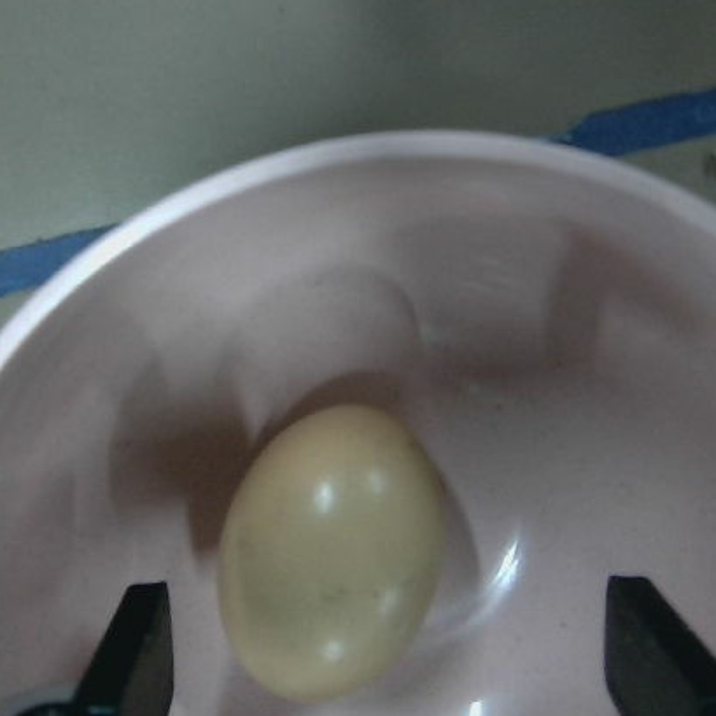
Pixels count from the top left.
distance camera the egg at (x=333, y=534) 0.148 m
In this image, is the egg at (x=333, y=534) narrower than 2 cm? no
